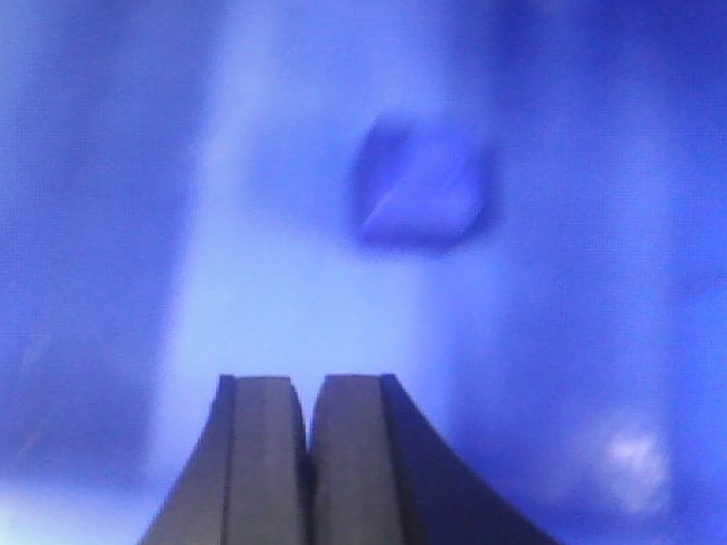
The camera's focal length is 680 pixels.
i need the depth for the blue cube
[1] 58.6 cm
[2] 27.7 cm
2

